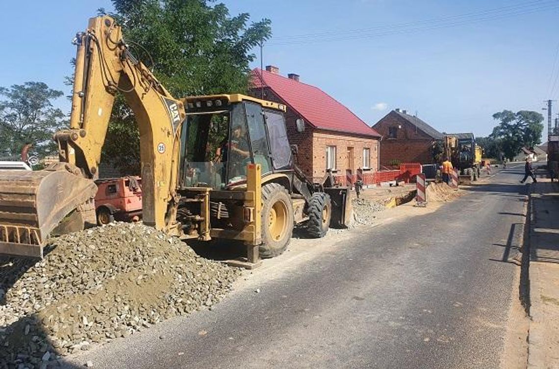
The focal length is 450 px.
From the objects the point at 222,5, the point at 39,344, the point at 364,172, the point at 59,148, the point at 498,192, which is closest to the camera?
the point at 39,344

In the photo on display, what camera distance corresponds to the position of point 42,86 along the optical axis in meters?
33.1

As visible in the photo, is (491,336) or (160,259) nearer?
(491,336)

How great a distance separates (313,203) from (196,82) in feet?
15.0

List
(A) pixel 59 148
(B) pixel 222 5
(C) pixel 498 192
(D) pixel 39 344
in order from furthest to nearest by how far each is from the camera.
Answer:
(C) pixel 498 192
(B) pixel 222 5
(A) pixel 59 148
(D) pixel 39 344

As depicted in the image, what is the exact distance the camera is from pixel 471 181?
31359mm

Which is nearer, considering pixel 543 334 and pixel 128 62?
pixel 543 334

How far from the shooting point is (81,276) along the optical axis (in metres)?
5.44

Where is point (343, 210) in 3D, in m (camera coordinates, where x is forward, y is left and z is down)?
(11.34, -1.61, 0.66)

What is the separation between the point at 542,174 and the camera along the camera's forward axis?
42438 mm

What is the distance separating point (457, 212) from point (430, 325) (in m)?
10.5

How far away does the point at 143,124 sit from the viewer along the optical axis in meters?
6.73

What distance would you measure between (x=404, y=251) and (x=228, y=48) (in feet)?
25.7

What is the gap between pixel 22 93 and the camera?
3225 centimetres

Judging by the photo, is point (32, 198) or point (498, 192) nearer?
point (32, 198)

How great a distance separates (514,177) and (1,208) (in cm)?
3917

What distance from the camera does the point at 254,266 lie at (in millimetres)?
7367

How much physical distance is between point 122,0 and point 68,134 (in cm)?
745

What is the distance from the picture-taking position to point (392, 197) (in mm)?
19062

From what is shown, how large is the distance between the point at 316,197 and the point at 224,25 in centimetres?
607

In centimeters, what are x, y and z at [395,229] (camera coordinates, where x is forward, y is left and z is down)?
(1133, -292, 114)

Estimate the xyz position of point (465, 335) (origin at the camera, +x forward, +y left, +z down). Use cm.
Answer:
(477, -196, 159)

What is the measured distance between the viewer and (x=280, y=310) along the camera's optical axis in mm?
5473
